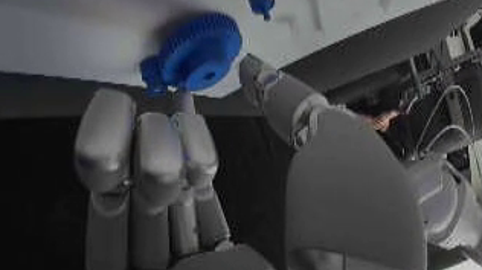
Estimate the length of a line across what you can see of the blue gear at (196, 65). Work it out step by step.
True size ≈ 4.1 cm
Opposite edges: (178, 29), (207, 86)
Size in the image = √((207 - 178)² + (86 - 29)²) = 64 px
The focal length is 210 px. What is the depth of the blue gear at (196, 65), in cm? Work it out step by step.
Depth = focal length × true size / size in the image = 210 × 4.1 / 64 = 13.5 cm
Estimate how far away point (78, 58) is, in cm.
11.2
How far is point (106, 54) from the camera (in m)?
0.121
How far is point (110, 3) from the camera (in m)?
0.087
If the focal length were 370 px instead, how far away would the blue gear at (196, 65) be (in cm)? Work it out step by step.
Depth = focal length × true size / size in the image = 370 × 4.1 / 64 = 23.7 cm
